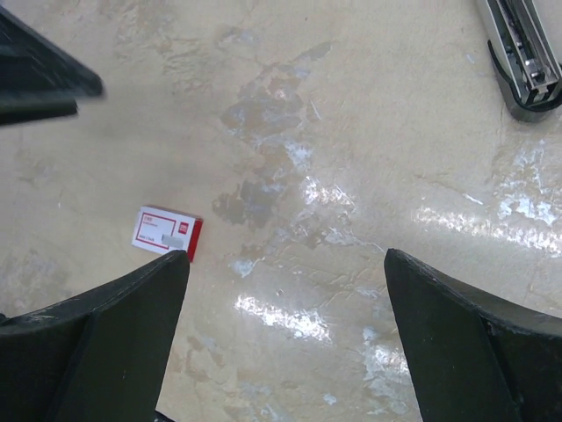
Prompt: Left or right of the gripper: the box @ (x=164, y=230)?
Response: left

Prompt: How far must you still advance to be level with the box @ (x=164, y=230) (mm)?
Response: approximately 106 mm

